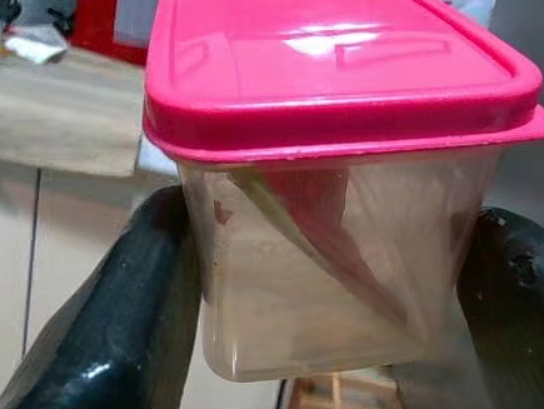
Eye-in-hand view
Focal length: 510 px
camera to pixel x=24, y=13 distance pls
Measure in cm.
99.4 centimetres

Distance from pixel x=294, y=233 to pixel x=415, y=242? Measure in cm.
2.1 centimetres

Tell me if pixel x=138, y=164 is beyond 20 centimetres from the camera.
yes

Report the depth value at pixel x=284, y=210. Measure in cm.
8.0 centimetres

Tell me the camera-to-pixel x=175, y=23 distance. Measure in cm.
10.5 centimetres

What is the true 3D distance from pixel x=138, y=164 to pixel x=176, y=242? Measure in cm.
41.4 centimetres

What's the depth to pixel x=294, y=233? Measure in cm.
8.4 centimetres

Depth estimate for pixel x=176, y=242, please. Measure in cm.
8.1 centimetres

